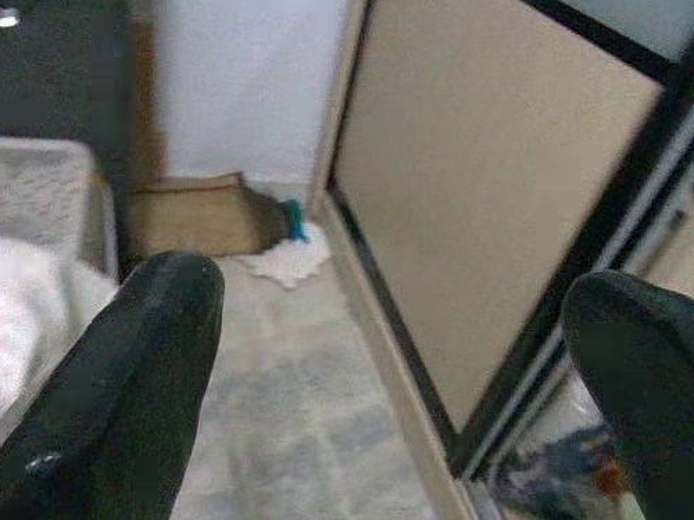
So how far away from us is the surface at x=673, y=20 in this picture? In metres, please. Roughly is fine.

0.55 m

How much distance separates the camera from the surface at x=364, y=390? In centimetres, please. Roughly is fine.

110 cm

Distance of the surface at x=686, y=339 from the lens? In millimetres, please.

72 mm

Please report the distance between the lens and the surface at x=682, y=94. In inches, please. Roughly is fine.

21 in

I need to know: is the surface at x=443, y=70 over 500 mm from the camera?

yes

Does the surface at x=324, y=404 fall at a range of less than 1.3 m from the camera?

yes

